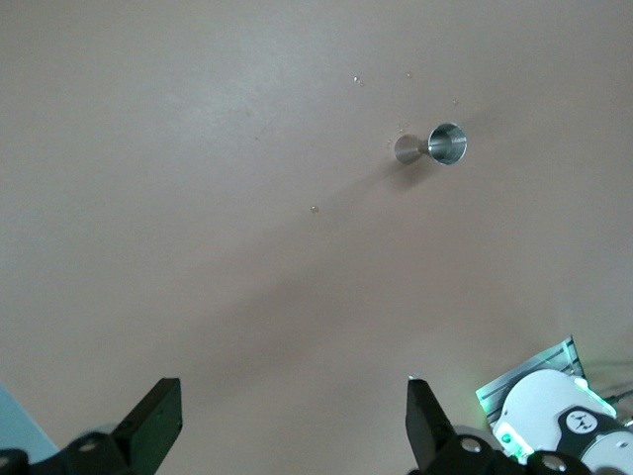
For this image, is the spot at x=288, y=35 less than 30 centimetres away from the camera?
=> No.
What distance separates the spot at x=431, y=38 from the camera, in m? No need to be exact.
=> 0.52 metres from the camera.
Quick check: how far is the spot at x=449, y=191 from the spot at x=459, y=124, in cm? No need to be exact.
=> Around 10 centimetres.
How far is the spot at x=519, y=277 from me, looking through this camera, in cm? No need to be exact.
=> The camera is 62 centimetres from the spot at x=519, y=277.
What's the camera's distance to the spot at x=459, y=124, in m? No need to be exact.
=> Depth: 0.55 metres.
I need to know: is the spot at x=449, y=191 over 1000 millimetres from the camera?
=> No.
